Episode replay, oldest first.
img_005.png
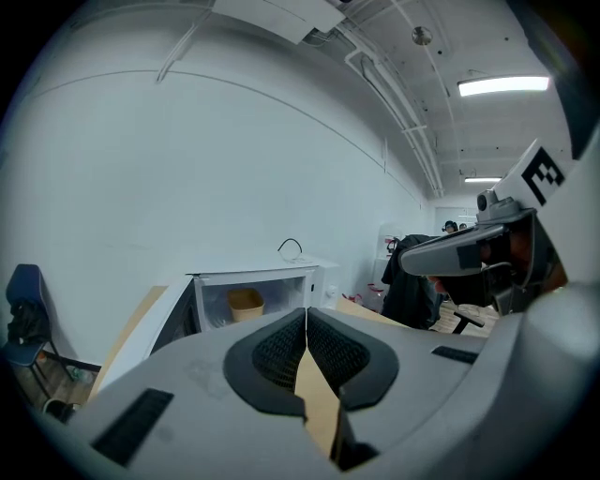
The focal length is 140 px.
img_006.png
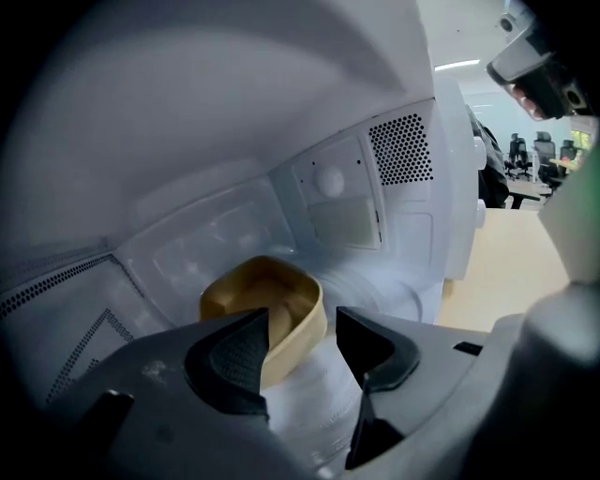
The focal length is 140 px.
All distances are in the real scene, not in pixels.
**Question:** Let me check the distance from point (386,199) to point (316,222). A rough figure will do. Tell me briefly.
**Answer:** roughly 4 inches

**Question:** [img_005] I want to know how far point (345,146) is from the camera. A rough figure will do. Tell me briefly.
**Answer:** About 49 inches.

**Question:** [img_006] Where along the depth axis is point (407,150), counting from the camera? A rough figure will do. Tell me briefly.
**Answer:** About 3 inches from the camera.

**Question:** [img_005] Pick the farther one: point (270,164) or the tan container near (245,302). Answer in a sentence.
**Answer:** Point (270,164) is the more distant one.

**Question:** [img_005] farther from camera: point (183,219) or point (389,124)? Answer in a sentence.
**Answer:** Point (389,124) is the farther one.

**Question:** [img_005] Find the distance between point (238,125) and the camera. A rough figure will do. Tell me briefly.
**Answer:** Somewhere near 27 inches.

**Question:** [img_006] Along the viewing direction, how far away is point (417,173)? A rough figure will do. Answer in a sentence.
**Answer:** The camera is 4 inches from point (417,173).

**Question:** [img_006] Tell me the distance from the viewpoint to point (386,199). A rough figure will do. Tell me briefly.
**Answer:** Close to 5 inches.

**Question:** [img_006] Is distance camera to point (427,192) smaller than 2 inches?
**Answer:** No.

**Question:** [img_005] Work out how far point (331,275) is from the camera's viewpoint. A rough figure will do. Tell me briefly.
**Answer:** Somewhere near 17 inches.

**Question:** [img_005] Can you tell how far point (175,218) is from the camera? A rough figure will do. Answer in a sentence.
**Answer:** The camera is 23 inches from point (175,218).

